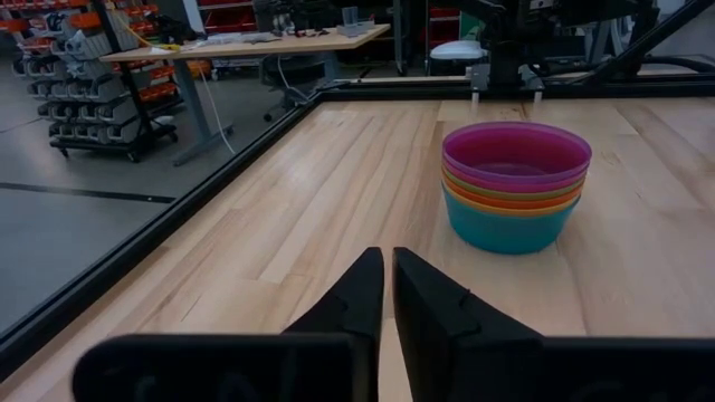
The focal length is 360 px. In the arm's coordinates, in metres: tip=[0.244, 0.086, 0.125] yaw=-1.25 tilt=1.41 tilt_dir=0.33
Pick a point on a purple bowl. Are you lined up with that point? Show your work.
Purple bowl: pixel (515, 152)
Spot straight below the gripper: below the image
Gap right in the image: about 0.136 m
Gap up in the image: about 0.248 m
Image right, in the arm's axes = (cos(yaw), sin(yaw)) = (cos(-1.25), sin(-1.25)) = (0.315, -0.949)
Image up, in the arm's axes = (-sin(yaw), cos(yaw)) = (0.949, 0.315)
Move = gap right * image right + gap up * image up = 0.136 * (0.315, -0.949) + 0.248 * (0.949, 0.315) = (0.278, -0.051) m
Target = tip + move = (0.244, 0.086) + (0.278, -0.051) = (0.522, 0.035) m
Distance to move = sqrt(0.278^2 + (-0.051)^2) = 0.283 m
Lined up (within 0.02 m)? 0.283 >= 0.02, so no
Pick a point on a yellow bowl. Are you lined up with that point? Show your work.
Yellow bowl: pixel (499, 211)
Spot straight below the gripper: below the image
Gap right in the image: about 0.093 m
Gap up in the image: about 0.161 m
Image right, in the arm's axes = (cos(yaw), sin(yaw)) = (cos(-1.25), sin(-1.25)) = (0.315, -0.949)
Image up, in the arm's axes = (-sin(yaw), cos(yaw)) = (0.949, 0.315)
Move = gap right * image right + gap up * image up = 0.093 * (0.315, -0.949) + 0.161 * (0.949, 0.315) = (0.182, -0.038) m
Target = tip + move = (0.244, 0.086) + (0.182, -0.038) = (0.426, 0.048) m
Distance to move = sqrt(0.182^2 + (-0.038)^2) = 0.186 m
Lined up (within 0.02 m)? 0.186 >= 0.02, so no
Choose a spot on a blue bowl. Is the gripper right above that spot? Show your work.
Blue bowl: pixel (505, 235)
Spot straight below the gripper: below the image
Gap right in the image: about 0.100 m
Gap up in the image: about 0.164 m
Image right, in the arm's axes = (cos(yaw), sin(yaw)) = (cos(-1.25), sin(-1.25)) = (0.315, -0.949)
Image up, in the arm's axes = (-sin(yaw), cos(yaw)) = (0.949, 0.315)
Move = gap right * image right + gap up * image up = 0.100 * (0.315, -0.949) + 0.164 * (0.949, 0.315) = (0.187, -0.043) m
Target = tip + move = (0.244, 0.086) + (0.187, -0.043) = (0.431, 0.043) m
Distance to move = sqrt(0.187^2 + (-0.043)^2) = 0.192 m
Lined up (within 0.02 m)? 0.192 >= 0.02, so no
